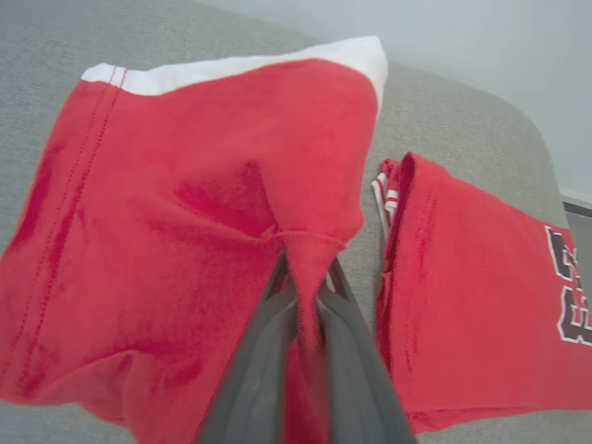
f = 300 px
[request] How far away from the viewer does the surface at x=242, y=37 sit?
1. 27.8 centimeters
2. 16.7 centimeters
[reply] 1
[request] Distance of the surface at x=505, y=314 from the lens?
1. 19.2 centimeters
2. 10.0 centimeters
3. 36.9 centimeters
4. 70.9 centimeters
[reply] 1
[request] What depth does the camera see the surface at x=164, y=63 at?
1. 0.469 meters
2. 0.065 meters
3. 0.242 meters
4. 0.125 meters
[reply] 3
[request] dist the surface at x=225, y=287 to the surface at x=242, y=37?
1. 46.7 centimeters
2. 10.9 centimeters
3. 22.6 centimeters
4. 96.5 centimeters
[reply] 3
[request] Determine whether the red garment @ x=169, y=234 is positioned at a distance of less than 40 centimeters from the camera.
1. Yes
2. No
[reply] 1
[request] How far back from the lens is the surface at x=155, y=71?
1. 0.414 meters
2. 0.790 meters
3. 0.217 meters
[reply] 3
